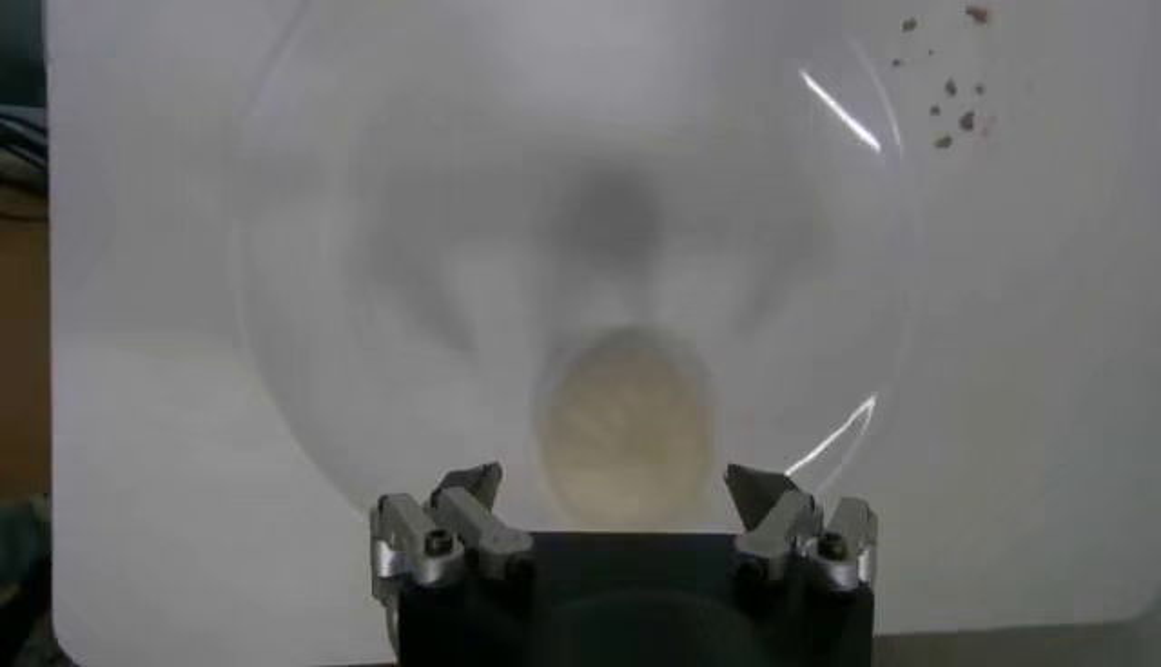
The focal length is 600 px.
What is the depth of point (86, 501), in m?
0.267
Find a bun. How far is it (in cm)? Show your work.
Position in the image: (626, 408)
Edge pixels: (536, 425), (713, 425)
Size in the image = 713 - 536 = 177 px
Physical size ~ 9.0 cm
Depth = focal length * physical size / size in the image = 600 * 9.0 / 177 = 30.5 cm
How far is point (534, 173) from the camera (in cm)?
28.2
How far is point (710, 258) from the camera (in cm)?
29.6
